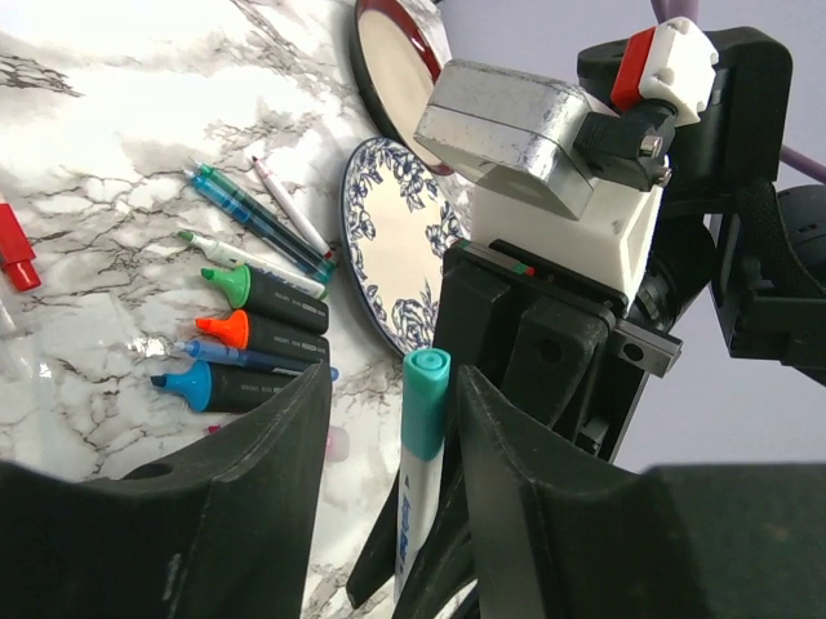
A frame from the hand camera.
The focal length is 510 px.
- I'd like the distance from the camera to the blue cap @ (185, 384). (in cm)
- It's roughly 24.4 centimeters from the lens.
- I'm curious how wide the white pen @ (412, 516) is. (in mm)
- 12 millimeters, roughly.
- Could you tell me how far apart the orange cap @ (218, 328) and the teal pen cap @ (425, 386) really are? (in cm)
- Somewhere around 17.8 centimeters.
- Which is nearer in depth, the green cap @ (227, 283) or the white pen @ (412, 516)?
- It looks like the white pen is nearer.
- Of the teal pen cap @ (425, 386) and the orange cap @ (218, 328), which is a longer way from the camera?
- I think the orange cap.
